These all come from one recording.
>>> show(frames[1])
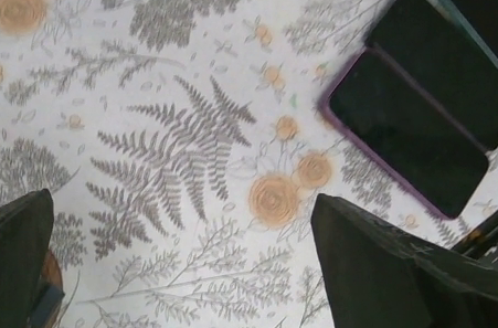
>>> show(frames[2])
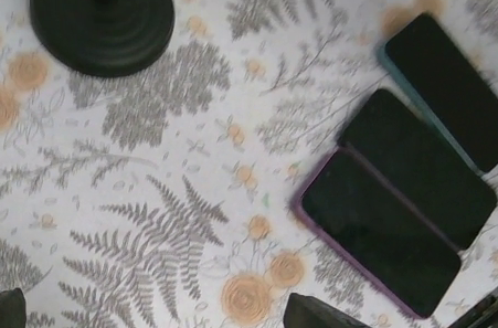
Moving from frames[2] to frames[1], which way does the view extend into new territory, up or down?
Down.
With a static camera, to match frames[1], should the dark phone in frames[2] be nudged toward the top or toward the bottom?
Toward the top.
